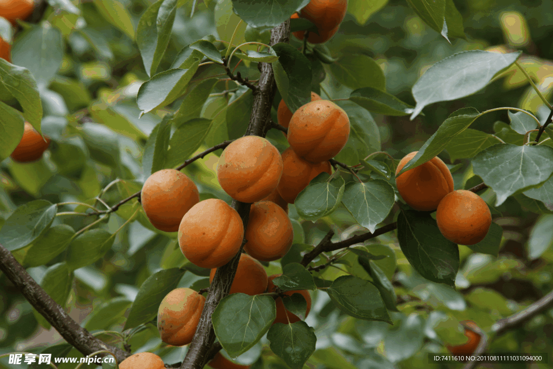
Need the farther of the apricot cluster at column 444, row 200 and the green leaf at column 458, row 76 from the camera.
(A) the apricot cluster
(B) the green leaf
(A)
Length of the green leaf at column 458, row 76 (longest side)?
(A) 0.065 m
(B) 0.100 m
(A)
How wide should I open the fingers to get around the ripe apricot at column 210, row 233?
(A) 0.047 m
(B) 0.016 m
(C) 0.009 m
(D) 0.027 m
(A)
How far off is the ripe apricot at column 210, row 233 from whoever took this picture?
(A) 0.375 m
(B) 0.568 m
(A)
What's the length of the vector from the green leaf at column 458, row 76 to the ripe apricot at column 210, row 233?
(A) 0.121 m
(B) 0.081 m
(C) 0.054 m
(D) 0.181 m
(D)
How big is the apricot cluster at column 444, row 200 along its longest side?
(A) 0.081 m
(B) 0.051 m
(A)
